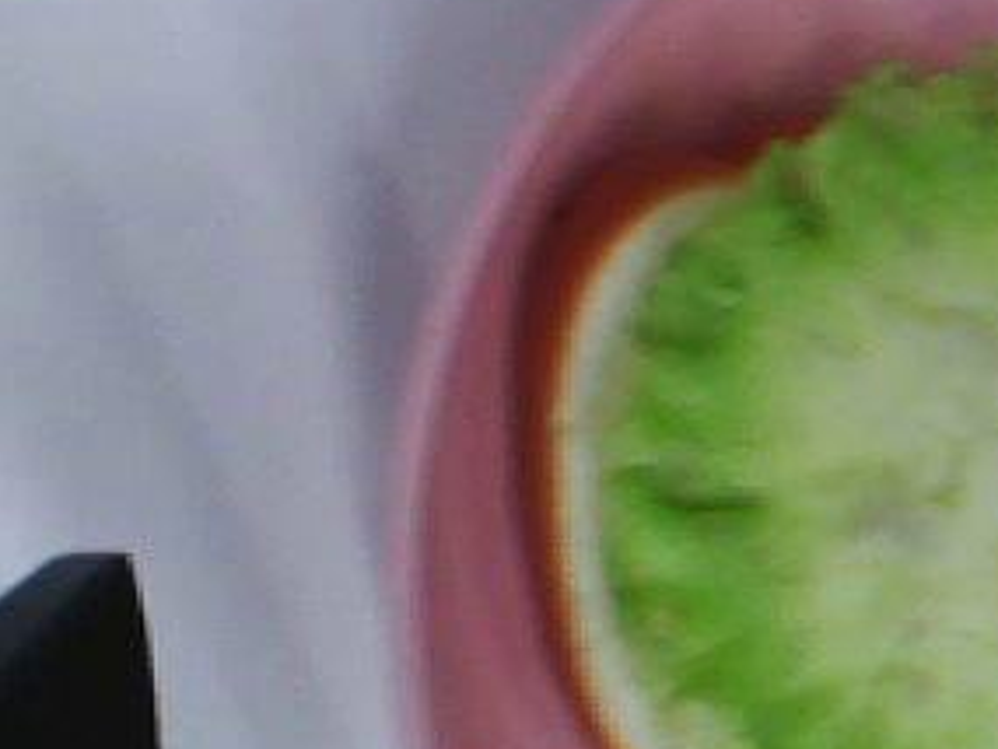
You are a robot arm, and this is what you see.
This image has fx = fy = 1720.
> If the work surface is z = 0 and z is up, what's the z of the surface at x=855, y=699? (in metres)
0.03 m
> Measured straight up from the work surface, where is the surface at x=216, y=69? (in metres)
0.00 m
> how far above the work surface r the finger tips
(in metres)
0.11 m
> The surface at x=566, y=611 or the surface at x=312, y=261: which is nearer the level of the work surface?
the surface at x=312, y=261
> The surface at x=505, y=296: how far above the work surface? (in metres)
0.02 m
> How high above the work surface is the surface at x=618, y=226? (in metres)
0.02 m
